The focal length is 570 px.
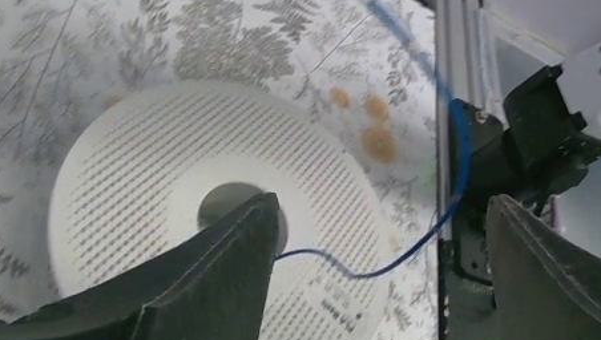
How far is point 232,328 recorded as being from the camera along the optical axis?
0.112m

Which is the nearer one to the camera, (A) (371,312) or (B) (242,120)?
(A) (371,312)

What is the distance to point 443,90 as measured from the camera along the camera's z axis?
600 mm

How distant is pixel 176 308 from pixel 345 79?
0.471 meters

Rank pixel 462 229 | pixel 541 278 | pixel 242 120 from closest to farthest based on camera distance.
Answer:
pixel 541 278 → pixel 242 120 → pixel 462 229

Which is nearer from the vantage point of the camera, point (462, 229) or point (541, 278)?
point (541, 278)

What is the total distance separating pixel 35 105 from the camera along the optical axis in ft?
1.298

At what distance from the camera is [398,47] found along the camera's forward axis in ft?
1.973

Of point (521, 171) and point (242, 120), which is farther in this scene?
point (521, 171)

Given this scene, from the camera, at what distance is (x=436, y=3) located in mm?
681

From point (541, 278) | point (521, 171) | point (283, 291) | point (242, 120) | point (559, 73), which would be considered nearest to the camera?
point (541, 278)

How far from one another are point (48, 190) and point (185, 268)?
0.999 feet

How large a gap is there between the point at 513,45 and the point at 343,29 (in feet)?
0.911

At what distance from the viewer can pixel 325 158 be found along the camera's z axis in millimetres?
393

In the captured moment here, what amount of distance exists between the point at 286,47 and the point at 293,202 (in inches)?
8.14

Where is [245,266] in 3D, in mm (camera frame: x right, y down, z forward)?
(-11, 19, 121)

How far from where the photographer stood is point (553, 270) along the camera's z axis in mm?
89

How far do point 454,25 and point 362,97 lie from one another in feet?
0.699

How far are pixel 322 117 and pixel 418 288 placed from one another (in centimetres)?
16.6

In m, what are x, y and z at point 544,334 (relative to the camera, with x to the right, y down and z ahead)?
(0.041, 0.028, 0.093)

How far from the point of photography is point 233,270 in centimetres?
11.2

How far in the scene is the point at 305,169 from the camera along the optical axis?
0.382 meters

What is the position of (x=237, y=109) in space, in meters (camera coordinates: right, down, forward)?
(-0.039, -0.040, 0.380)
